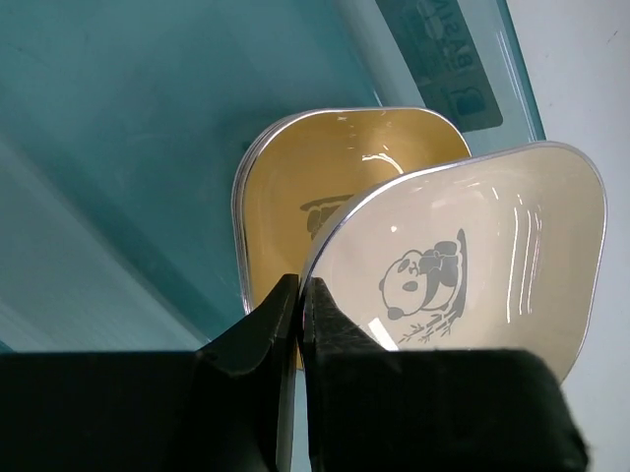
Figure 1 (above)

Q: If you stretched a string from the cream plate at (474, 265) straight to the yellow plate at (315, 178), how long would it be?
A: 9 cm
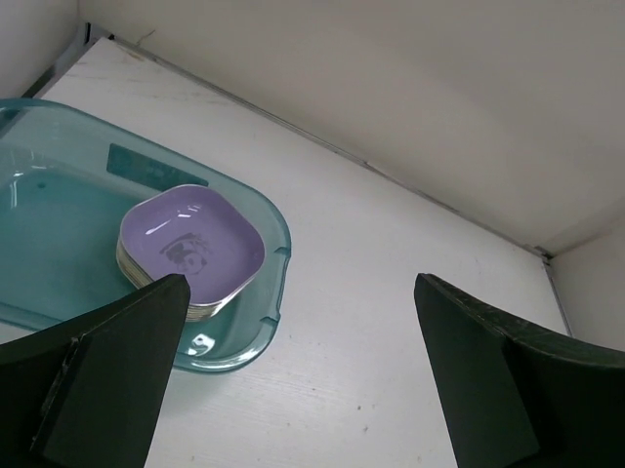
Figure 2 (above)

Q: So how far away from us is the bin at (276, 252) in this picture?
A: 48 cm
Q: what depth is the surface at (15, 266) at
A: 39 cm
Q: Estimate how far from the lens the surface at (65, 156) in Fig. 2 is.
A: 46 cm
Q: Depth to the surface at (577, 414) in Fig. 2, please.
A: 6 cm
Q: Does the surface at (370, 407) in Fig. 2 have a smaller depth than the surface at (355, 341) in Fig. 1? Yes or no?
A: no
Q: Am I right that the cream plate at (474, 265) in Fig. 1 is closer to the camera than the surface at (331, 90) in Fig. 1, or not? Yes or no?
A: yes
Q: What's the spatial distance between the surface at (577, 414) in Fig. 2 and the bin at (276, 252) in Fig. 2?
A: 43 cm
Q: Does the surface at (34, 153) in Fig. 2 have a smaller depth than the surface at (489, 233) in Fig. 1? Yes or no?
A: no
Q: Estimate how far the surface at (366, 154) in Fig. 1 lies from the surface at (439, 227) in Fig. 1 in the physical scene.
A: 7 cm
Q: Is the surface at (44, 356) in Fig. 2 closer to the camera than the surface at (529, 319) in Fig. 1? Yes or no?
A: yes
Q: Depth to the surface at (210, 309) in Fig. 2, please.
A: 41 cm
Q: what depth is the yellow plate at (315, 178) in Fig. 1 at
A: 21 cm
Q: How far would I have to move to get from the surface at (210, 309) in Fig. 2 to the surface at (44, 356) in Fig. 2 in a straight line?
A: 35 cm
